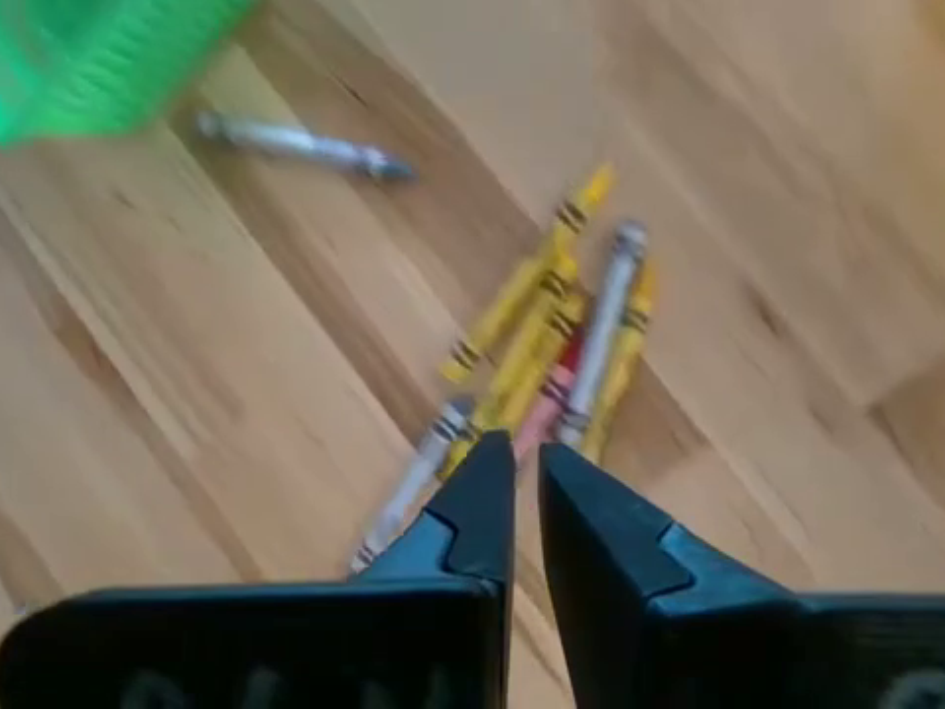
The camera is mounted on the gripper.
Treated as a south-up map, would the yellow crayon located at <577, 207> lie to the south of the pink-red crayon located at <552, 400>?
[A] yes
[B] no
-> A
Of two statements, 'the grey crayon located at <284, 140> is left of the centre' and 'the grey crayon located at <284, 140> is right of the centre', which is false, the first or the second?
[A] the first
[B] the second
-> B
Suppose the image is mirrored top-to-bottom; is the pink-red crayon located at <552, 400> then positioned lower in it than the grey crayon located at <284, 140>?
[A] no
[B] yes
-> A
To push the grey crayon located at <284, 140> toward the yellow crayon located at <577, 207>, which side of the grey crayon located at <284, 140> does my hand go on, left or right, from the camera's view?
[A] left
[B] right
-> A
